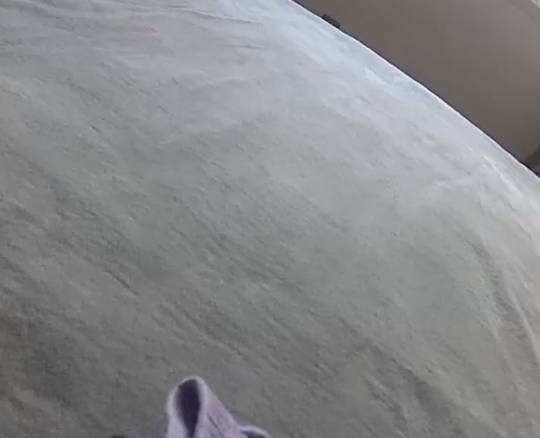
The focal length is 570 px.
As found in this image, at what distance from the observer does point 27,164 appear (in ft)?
0.974

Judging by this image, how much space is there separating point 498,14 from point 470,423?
2257 mm

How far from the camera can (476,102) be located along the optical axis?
231.7 centimetres

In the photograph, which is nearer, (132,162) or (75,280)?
(75,280)

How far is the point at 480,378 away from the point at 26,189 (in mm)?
349

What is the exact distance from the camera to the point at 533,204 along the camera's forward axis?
3.790 ft

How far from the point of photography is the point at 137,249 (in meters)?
0.293

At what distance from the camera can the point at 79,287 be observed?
24.8 cm

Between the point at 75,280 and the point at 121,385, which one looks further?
the point at 75,280

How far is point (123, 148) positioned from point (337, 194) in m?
0.217

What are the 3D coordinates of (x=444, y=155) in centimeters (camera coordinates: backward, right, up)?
(-94.0, 29.6, 11.4)

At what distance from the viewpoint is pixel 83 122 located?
1.197 ft

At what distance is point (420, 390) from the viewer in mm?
347

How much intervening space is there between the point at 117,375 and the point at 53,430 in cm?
4.1

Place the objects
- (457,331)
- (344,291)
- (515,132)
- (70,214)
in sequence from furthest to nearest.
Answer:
(515,132), (457,331), (344,291), (70,214)

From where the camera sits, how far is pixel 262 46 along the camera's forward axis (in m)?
0.804

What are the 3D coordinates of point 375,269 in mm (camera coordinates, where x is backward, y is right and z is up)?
(-440, 82, -38)

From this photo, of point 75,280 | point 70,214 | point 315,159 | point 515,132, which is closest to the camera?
point 75,280

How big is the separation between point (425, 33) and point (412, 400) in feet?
7.335

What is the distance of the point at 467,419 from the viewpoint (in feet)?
1.168

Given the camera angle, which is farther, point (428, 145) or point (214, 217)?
point (428, 145)

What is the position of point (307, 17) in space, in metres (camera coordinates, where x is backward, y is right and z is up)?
(-1.301, 0.099, 0.481)

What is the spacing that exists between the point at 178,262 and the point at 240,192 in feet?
0.380
